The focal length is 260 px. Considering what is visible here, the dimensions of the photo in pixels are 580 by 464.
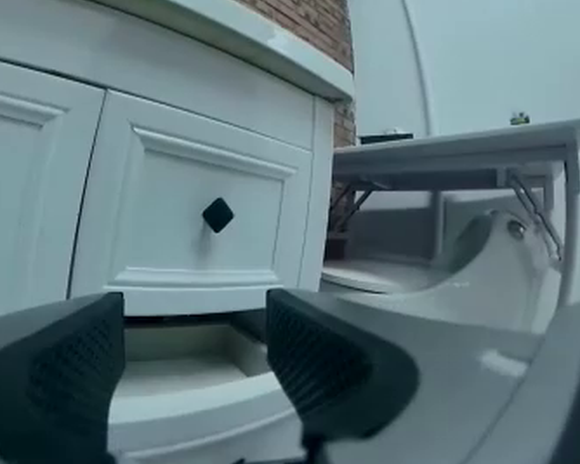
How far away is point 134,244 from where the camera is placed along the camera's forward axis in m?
0.22

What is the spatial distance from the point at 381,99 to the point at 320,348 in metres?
1.25

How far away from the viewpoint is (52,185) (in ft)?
0.52

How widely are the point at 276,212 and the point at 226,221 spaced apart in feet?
0.29

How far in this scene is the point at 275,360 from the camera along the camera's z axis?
0.338 ft

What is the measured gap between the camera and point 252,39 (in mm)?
245

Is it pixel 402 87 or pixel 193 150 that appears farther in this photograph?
pixel 402 87

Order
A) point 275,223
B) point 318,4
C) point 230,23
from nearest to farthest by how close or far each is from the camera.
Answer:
1. point 230,23
2. point 275,223
3. point 318,4

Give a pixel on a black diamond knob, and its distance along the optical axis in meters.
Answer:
(217, 214), 0.269 meters

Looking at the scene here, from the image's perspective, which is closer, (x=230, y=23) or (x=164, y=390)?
(x=230, y=23)

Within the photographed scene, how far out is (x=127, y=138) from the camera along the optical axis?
19.7cm

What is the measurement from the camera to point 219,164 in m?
0.28

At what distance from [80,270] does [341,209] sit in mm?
977

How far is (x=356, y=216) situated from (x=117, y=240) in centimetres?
103.0

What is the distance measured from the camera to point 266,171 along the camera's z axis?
0.33 meters

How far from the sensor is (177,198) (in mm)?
249

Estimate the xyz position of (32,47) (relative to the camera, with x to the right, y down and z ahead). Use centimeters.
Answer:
(-21.2, -15.0, 11.1)

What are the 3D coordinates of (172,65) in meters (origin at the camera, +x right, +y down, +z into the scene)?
(-0.113, -0.172, 0.215)
